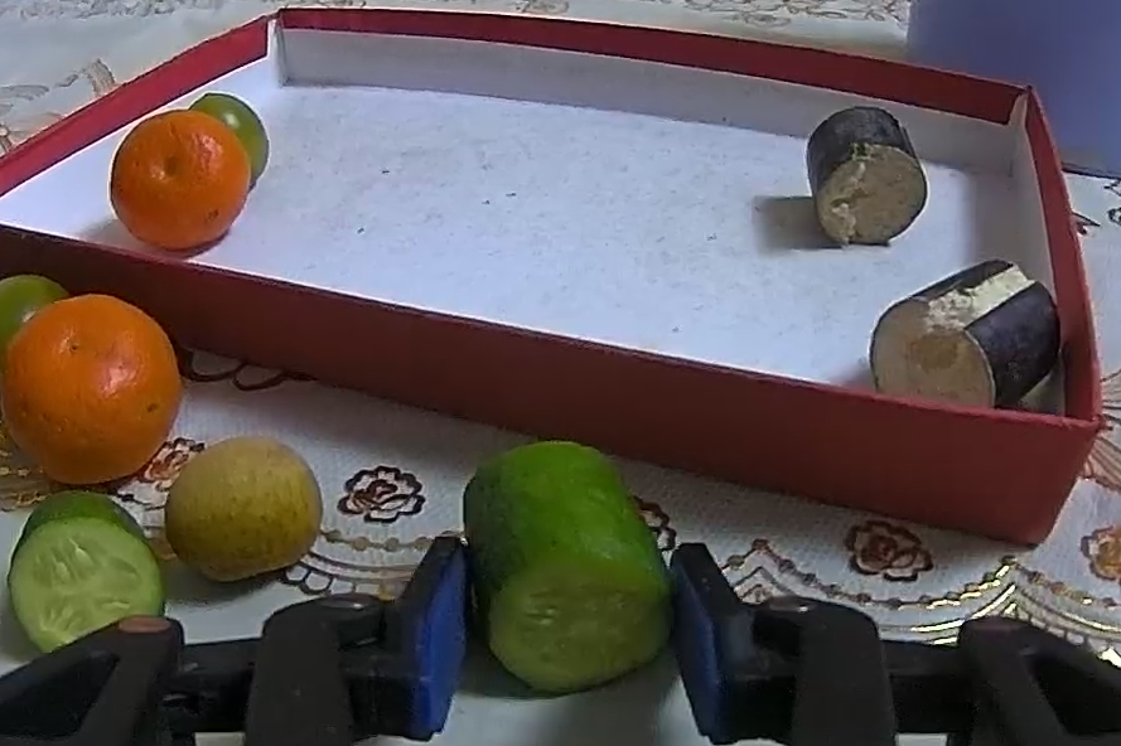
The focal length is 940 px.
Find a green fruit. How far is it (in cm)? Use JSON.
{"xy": [565, 560], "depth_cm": 12.6}
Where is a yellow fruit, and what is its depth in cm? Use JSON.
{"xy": [242, 514], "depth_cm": 16.4}
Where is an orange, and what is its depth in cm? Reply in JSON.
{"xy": [88, 378], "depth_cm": 18.3}
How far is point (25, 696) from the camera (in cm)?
7.2
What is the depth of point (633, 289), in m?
0.26
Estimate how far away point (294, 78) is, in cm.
39.7
